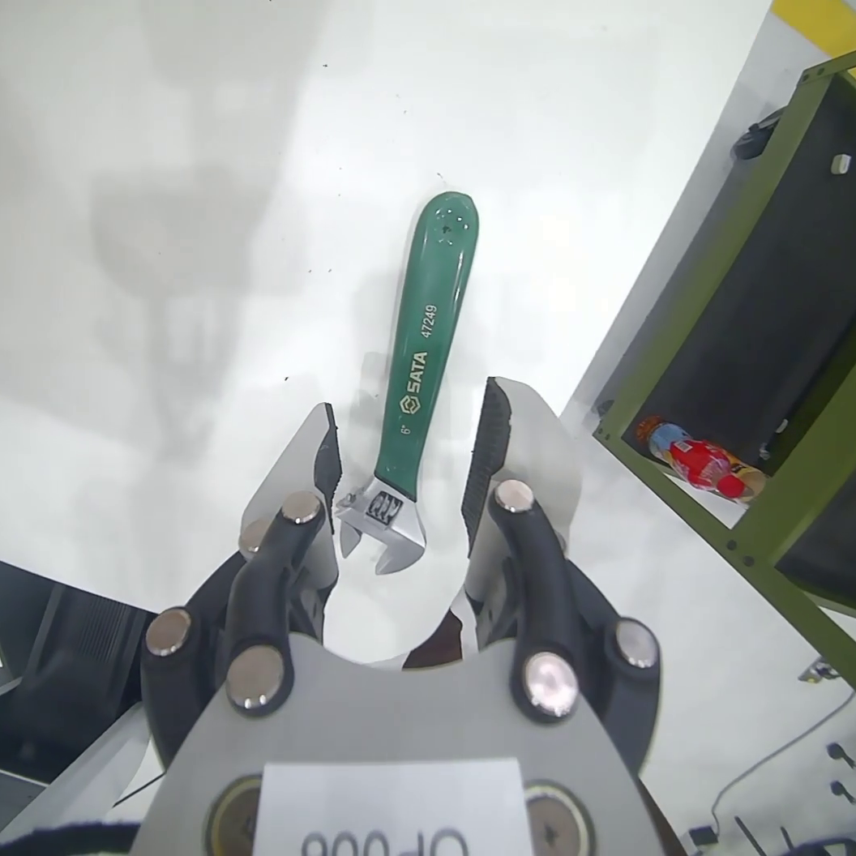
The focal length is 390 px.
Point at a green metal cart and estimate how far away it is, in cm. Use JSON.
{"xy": [798, 323], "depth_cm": 63.4}
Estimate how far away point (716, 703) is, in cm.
123.0
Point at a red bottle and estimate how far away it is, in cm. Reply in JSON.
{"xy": [699, 465], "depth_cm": 56.6}
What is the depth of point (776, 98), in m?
0.584
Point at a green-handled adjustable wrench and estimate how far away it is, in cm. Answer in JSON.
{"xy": [427, 341], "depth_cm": 13.4}
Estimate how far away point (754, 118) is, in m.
0.598
